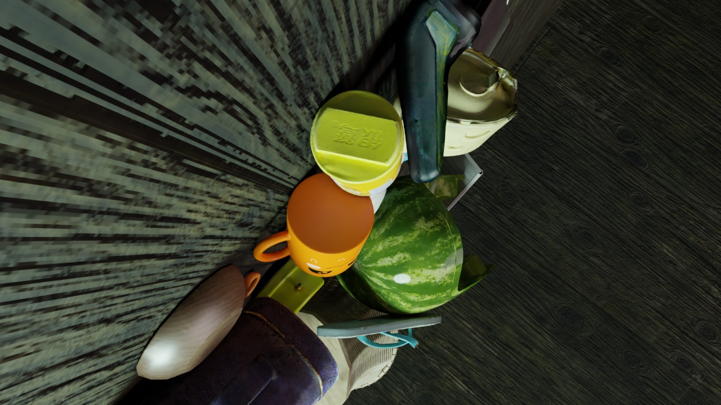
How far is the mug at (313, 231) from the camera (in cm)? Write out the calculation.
Endpoints: (322, 172), (274, 261)
Real size: about 9.6 cm
Apparent size = sqrt((322 - 274)^2 + (261 - 172)^2) = 101 px
Focal length: about 520 px
Depth = focal length * real size / apparent size = 520 * 9.6 / 101 = 49.4 cm
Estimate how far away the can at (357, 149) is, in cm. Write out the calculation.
Endpoints: (357, 90), (357, 195)
Real size: about 8.4 cm
Apparent size = 195 - 90 = 105 px
Depth = focal length * real size / apparent size = 520 * 8.4 / 105 = 41.6 cm
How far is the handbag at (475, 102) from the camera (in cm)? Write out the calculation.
Endpoints: (471, 48), (464, 154)
Real size: about 10.4 cm
Apparent size = sqrt((471 - 464)^2 + (154 - 48)^2) = 106 px
Depth = focal length * real size / apparent size = 520 * 10.4 / 106 = 51.0 cm
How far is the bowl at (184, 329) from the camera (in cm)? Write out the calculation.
Endpoints: (240, 271), (147, 378)
Real size: about 12.2 cm
Apparent size = sqrt((240 - 147)^2 + (378 - 271)^2) = 142 px
Depth = focal length * real size / apparent size = 520 * 12.2 / 142 = 44.7 cm
